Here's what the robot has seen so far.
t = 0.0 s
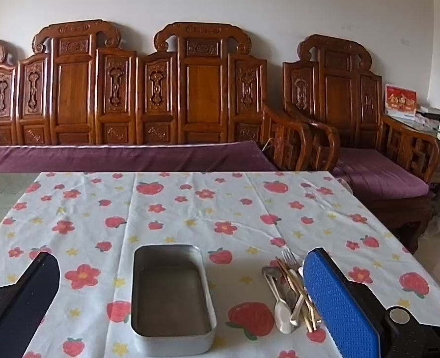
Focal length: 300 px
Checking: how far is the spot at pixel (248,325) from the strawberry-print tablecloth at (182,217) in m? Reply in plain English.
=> The strawberry-print tablecloth at (182,217) lies at a distance from the spot at pixel (248,325) of about 0.35 metres.
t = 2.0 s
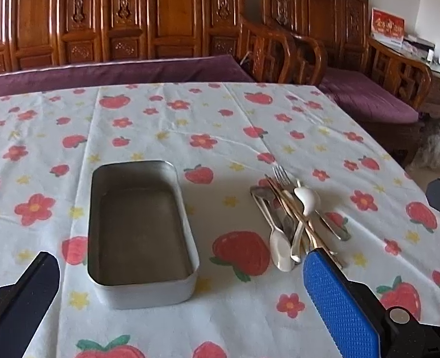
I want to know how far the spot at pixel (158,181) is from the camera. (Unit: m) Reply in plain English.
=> The spot at pixel (158,181) appears at a camera distance of 0.47 metres.
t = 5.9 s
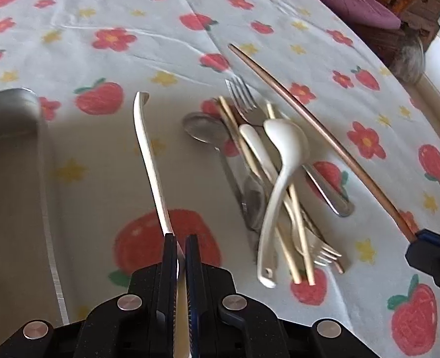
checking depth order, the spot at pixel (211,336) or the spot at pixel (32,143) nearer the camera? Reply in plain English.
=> When the spot at pixel (211,336) and the spot at pixel (32,143) are compared by distance to the camera, the closer is the spot at pixel (211,336).
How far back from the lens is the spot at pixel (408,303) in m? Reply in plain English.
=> The range from the camera to the spot at pixel (408,303) is 0.24 metres.
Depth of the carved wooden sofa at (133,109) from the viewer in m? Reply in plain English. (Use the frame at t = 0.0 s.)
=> The camera sees the carved wooden sofa at (133,109) at a depth of 1.51 metres.
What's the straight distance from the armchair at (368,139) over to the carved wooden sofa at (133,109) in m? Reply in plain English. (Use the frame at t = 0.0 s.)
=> Measured point to point, the armchair at (368,139) and the carved wooden sofa at (133,109) are 1.42 metres apart.
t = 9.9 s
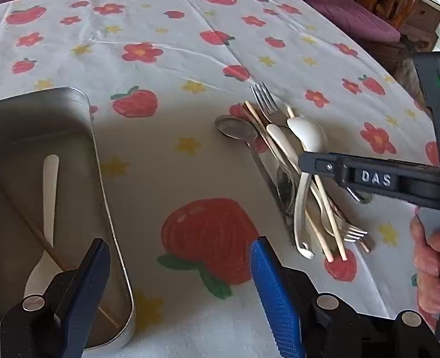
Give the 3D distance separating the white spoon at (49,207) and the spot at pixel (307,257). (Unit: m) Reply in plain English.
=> The white spoon at (49,207) and the spot at pixel (307,257) are 0.21 metres apart.
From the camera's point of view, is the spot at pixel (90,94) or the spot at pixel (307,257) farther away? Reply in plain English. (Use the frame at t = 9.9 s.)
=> Of the spot at pixel (307,257) and the spot at pixel (90,94), the one farther from the camera is the spot at pixel (90,94).
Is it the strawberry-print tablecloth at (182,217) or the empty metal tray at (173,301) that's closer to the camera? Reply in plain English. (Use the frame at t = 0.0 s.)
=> The strawberry-print tablecloth at (182,217) and the empty metal tray at (173,301) differ in depth, and the closer of them is the empty metal tray.
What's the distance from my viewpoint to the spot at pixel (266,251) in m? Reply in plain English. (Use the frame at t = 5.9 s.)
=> The camera is separated from the spot at pixel (266,251) by 0.22 metres.
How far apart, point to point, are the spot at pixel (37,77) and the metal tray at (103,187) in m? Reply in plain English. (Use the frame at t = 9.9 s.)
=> The 3D distance between the spot at pixel (37,77) and the metal tray at (103,187) comes to 0.20 metres.
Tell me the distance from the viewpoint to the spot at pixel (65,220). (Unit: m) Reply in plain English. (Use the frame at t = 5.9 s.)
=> The camera is separated from the spot at pixel (65,220) by 0.21 metres.
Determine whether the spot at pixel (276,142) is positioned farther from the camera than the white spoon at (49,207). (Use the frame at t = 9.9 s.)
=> Yes
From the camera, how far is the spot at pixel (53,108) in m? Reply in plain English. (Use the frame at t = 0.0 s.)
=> The distance from the camera to the spot at pixel (53,108) is 1.43 metres.
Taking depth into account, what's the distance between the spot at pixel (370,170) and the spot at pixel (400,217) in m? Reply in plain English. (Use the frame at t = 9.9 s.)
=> The direct distance between the spot at pixel (370,170) and the spot at pixel (400,217) works out to 0.16 metres.
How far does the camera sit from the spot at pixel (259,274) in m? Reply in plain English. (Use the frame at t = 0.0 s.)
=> The camera sees the spot at pixel (259,274) at a depth of 0.57 metres.
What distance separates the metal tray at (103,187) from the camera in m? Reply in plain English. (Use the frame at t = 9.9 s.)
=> The metal tray at (103,187) is at a depth of 0.24 metres.
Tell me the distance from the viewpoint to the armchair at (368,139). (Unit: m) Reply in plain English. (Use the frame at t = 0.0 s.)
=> Measured from the camera, the armchair at (368,139) is 1.73 metres away.
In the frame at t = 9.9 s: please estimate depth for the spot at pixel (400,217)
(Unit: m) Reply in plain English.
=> The camera is separated from the spot at pixel (400,217) by 0.29 metres.
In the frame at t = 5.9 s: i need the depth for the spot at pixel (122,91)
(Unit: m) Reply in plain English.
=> The distance between the lens and the spot at pixel (122,91) is 0.29 metres.
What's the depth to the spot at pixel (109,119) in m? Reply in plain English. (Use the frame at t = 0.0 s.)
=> The spot at pixel (109,119) lies at roughly 1.50 metres from the camera.
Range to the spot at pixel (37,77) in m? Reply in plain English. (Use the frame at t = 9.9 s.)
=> The spot at pixel (37,77) has a depth from the camera of 0.31 metres.
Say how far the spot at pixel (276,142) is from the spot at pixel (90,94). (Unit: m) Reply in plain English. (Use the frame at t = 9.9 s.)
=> Straight-line distance, the spot at pixel (276,142) to the spot at pixel (90,94): 0.21 metres.
